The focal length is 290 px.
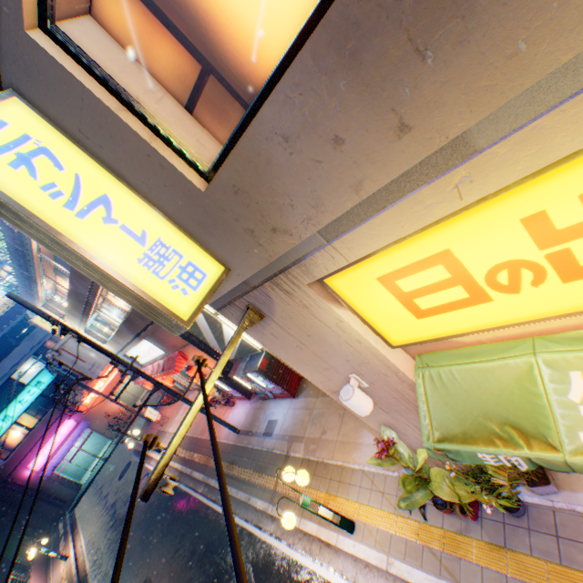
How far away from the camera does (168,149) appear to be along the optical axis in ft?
8.57

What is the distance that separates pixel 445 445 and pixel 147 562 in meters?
15.3

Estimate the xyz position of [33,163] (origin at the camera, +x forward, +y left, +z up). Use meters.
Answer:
(2.56, 2.27, 1.13)

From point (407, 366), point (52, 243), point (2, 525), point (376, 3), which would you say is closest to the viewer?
point (376, 3)

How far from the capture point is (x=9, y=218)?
255cm

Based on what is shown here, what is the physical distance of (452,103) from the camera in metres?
1.56

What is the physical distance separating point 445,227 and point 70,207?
3214 mm

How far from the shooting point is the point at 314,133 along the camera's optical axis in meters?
1.94

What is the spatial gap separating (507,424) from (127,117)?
4534 mm

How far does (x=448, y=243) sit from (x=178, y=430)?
3.06 metres

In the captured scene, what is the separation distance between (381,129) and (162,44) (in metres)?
2.10

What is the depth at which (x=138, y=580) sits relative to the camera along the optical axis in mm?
11766

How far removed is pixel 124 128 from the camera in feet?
8.20

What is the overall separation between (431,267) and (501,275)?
516 mm

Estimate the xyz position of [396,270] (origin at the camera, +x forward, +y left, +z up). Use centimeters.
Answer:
(270, -98, 20)

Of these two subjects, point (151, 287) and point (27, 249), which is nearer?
point (151, 287)

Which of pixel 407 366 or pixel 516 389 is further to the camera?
pixel 407 366

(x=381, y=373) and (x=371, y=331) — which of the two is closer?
(x=371, y=331)

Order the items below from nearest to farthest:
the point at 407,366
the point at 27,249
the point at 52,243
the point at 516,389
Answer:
the point at 52,243 < the point at 516,389 < the point at 407,366 < the point at 27,249

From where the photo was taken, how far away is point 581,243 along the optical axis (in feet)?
6.40

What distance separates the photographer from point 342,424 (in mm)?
8820

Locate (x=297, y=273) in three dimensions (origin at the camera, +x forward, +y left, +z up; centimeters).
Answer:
(307, -6, 19)

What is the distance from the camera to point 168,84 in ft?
8.92
